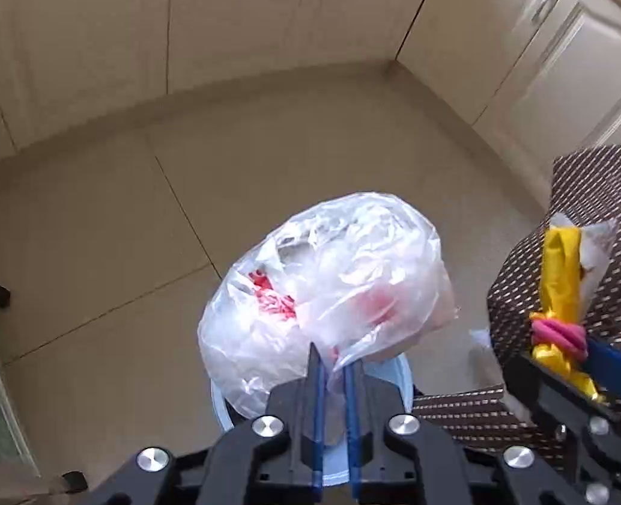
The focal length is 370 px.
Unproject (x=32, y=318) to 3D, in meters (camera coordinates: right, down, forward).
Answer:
(-0.561, 0.128, 0.580)

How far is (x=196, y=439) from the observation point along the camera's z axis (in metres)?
0.56

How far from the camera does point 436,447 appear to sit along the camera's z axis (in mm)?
68

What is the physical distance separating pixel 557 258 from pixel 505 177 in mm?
1073

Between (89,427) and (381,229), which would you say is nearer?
(381,229)

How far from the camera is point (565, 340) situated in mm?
129

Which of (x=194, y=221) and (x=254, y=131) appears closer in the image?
(x=194, y=221)

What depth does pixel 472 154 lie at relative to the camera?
1.16m

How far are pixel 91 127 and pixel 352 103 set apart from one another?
798 millimetres

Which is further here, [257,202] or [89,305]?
[257,202]

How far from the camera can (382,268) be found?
0.13 m

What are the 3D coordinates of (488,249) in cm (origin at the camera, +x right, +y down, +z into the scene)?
(50.0, -1.1, 95.9)

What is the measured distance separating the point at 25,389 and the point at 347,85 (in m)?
1.27

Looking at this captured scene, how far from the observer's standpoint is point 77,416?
52.2 cm

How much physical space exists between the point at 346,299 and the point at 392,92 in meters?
1.30

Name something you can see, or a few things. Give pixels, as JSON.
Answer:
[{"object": "light blue bin", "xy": [402, 379]}]

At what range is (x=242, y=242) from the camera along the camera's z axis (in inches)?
30.97

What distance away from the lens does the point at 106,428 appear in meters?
0.53
